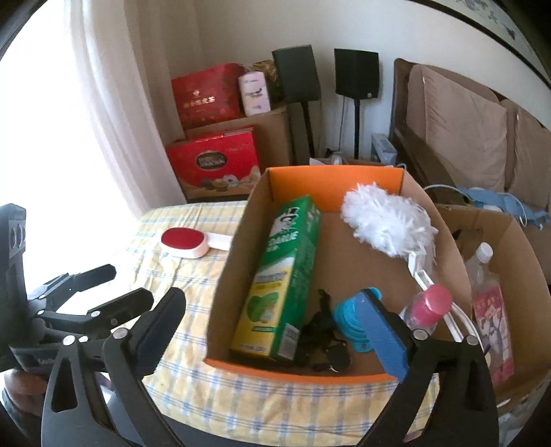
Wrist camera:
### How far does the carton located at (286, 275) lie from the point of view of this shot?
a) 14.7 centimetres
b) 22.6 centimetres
b

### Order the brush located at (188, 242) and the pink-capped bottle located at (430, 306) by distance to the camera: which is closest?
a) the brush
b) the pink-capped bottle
b

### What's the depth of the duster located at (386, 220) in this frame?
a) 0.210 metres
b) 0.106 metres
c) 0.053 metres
a

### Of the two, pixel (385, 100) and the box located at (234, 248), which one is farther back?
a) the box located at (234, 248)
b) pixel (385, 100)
b

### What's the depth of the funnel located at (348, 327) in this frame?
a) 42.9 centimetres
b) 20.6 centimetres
b

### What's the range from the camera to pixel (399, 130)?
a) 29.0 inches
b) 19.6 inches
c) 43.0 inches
a

